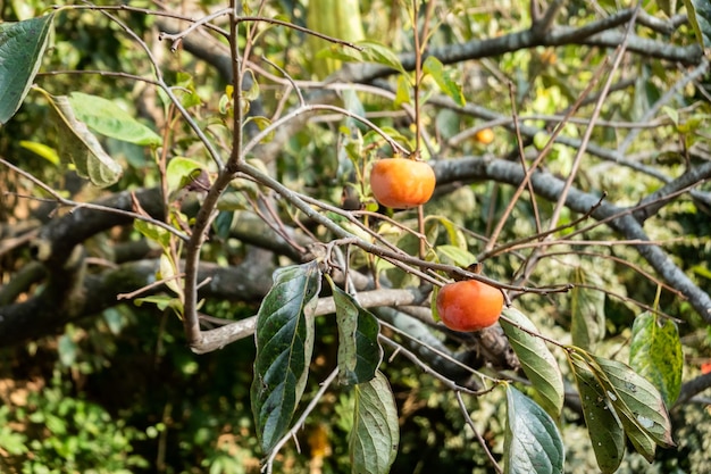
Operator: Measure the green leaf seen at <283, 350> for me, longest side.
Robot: about 167 mm
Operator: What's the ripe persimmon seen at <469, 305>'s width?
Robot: about 60 mm
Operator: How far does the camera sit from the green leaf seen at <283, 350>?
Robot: about 1001 mm
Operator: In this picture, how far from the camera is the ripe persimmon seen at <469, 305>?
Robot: about 1048 mm
